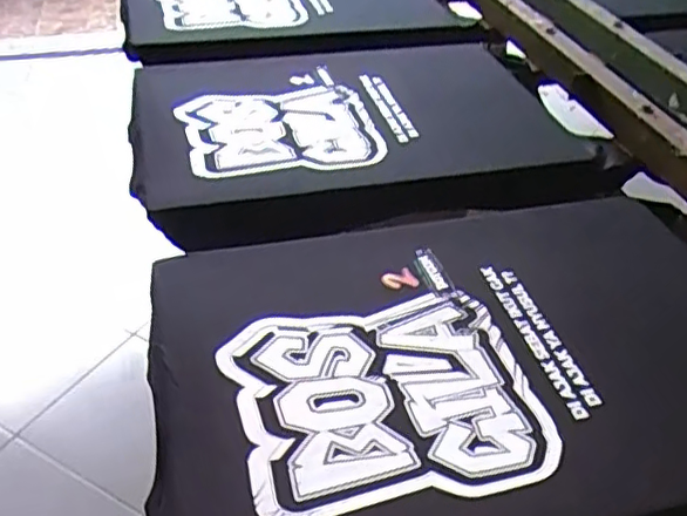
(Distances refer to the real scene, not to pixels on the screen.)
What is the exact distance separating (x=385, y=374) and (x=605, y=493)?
206 mm

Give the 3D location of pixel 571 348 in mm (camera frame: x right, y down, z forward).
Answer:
(221, 88, 685)

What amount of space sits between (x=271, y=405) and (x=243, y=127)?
18.87 inches

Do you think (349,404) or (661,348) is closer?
(349,404)

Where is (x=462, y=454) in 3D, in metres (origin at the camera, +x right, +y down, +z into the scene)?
(0.099, 0.163, 0.585)

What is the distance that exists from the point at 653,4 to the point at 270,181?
1107 mm

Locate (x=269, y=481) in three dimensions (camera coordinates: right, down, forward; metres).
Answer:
(-0.059, 0.177, 0.558)

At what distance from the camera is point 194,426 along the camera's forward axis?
0.60m

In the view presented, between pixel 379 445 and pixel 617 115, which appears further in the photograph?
pixel 617 115

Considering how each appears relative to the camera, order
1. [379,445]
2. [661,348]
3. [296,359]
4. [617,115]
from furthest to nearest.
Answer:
[617,115] → [661,348] → [296,359] → [379,445]

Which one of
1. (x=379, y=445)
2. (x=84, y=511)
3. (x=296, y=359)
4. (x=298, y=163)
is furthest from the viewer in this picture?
(x=84, y=511)

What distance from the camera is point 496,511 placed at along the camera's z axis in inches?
21.47

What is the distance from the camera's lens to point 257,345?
0.66 m

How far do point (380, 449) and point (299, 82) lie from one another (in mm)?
677

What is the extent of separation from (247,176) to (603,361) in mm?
466

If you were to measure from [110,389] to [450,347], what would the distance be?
1.18 meters

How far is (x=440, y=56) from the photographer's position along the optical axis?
1285 millimetres

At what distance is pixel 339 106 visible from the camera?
1.04 meters

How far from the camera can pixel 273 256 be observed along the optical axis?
80.2 centimetres

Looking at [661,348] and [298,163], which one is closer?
[661,348]

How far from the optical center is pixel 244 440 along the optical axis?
0.59 m

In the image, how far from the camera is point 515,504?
0.55 metres

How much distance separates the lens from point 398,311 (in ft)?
2.34
